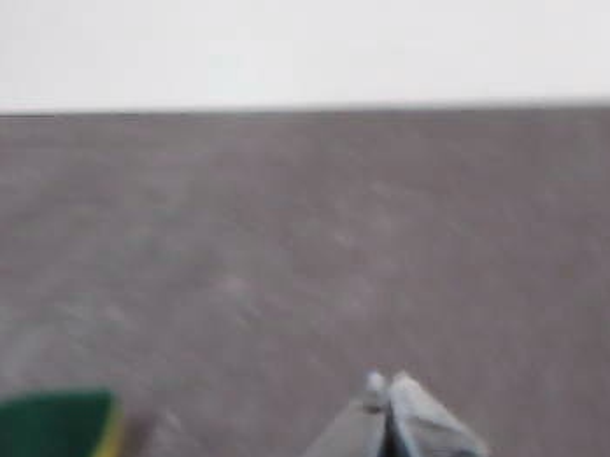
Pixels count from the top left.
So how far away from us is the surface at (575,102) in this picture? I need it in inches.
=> 29.4 inches
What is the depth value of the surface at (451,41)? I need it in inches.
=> 29.6 inches
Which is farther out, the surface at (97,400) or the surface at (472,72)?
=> the surface at (472,72)
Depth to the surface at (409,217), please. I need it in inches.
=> 22.6 inches
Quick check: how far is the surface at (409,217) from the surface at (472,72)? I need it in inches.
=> 10.0 inches
